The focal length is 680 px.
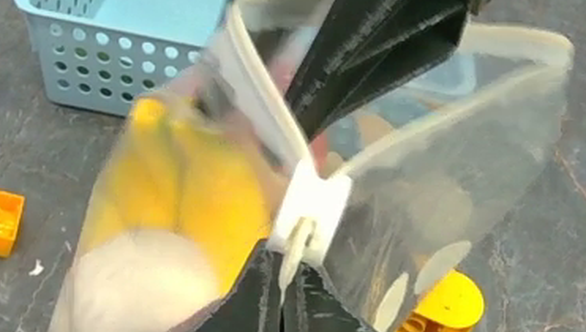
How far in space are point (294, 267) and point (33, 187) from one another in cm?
34.3

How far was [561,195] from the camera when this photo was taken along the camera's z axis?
498 millimetres

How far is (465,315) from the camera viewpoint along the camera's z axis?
37.4cm

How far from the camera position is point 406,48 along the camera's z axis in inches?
8.45

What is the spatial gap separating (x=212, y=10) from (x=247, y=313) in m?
0.515

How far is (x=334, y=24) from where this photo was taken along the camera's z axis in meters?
0.184

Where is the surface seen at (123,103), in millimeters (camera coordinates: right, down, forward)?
(-116, -43, 468)

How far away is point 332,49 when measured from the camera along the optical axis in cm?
18.6

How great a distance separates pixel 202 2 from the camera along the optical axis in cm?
59.2

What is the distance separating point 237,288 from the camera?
112 mm

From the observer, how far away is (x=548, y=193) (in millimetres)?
498

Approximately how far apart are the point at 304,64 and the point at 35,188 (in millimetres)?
291

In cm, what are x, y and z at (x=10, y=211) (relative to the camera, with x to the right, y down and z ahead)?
(-16.4, 2.6, 39.7)

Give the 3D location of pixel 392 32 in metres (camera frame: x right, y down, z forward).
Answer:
(0.029, -0.038, 0.196)

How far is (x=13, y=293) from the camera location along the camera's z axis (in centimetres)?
37.4
